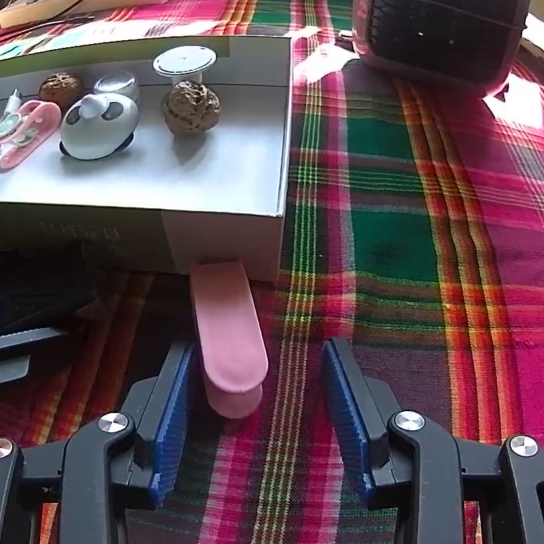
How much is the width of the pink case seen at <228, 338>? ~1.8 centimetres.
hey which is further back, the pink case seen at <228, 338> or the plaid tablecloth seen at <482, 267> The plaid tablecloth.
